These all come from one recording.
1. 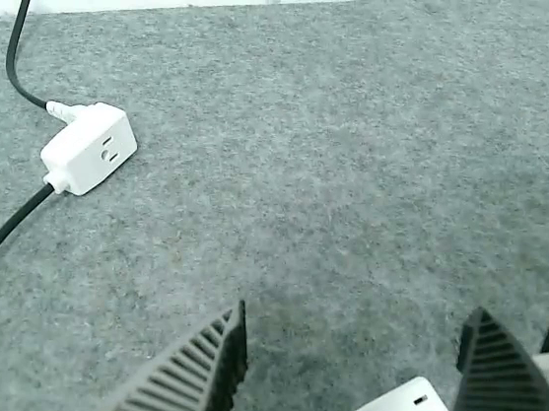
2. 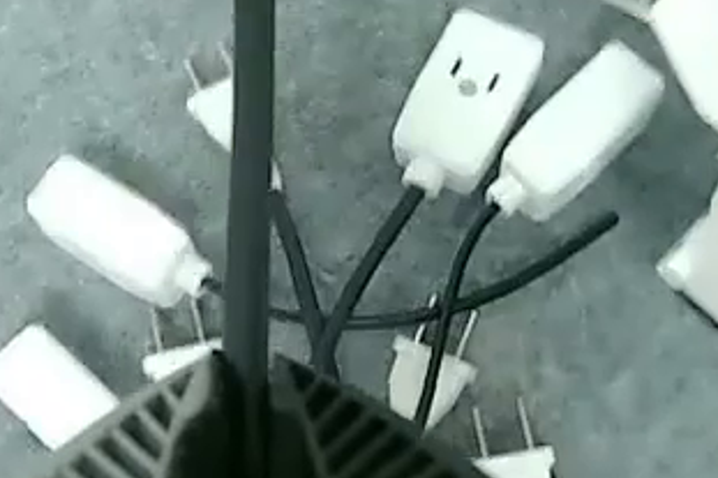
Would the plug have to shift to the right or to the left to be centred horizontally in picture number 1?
right
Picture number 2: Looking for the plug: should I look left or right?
right
